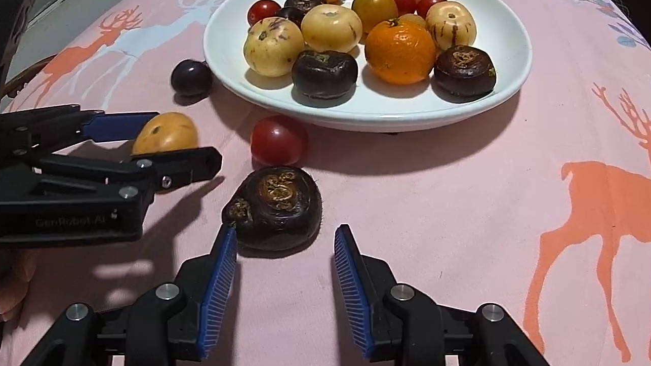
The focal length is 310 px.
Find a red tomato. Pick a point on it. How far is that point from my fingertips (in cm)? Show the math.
Where the fingertips would meet: pixel (289, 240), depth ≈ 12.9 cm
Red tomato: pixel (278, 141), depth ≈ 16.1 cm
Forward = object depth − fingertip depth = 16.1 − 12.9 = 3.2 cm
Right of the fingertips ≈ -0.5 cm
Down from the fingertips ≈ -4.3 cm
Distance = √(forward² + right² + down²) = √(3.2² + (-0.5)² + (-4.3)²) = 5.4 cm
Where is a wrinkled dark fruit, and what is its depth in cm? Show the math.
Pixel: (276, 206)
Edge pixels: (222, 210), (322, 210)
Size in pixels = 322 − 222 = 100 px
Actual size ≈ 4.5 cm
Depth = focal length × actual size / size in pixels = 310 × 4.5 / 100 = 13.9 cm
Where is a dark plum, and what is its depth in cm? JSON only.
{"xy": [190, 77], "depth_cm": 21.8}
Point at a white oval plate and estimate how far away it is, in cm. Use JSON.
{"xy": [507, 93], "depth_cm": 13.6}
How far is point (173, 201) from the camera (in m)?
0.174
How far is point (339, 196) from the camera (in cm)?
15.9
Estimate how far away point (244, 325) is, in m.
0.123
